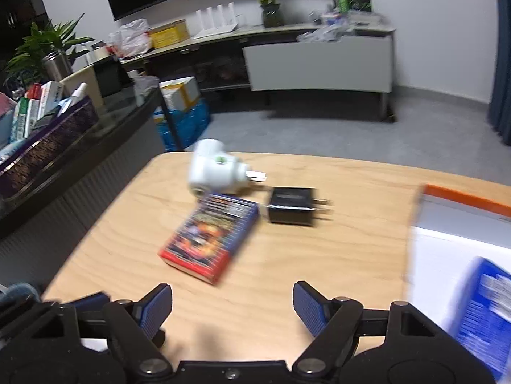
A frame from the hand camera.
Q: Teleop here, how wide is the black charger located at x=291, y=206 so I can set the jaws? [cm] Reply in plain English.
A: A grasp on the black charger located at x=291, y=206 requires a jaw opening of about 4.4 centimeters.
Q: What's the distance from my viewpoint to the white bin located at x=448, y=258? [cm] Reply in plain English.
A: From the lens, the white bin located at x=448, y=258 is about 18.1 centimeters away.
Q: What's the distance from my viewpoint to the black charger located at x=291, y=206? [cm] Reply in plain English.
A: The black charger located at x=291, y=206 is at a depth of 24.4 centimeters.
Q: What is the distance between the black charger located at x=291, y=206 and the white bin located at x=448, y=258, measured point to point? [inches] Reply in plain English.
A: The Euclidean distance from the black charger located at x=291, y=206 to the white bin located at x=448, y=258 measures 6.2 inches.
